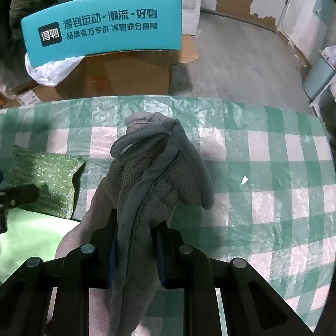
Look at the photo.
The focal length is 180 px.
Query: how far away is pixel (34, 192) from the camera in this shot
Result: 0.134 metres
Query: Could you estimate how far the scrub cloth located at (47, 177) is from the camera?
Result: 0.162 metres
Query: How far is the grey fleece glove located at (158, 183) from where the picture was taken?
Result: 0.100 metres
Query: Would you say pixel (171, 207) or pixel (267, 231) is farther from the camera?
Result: pixel (267, 231)
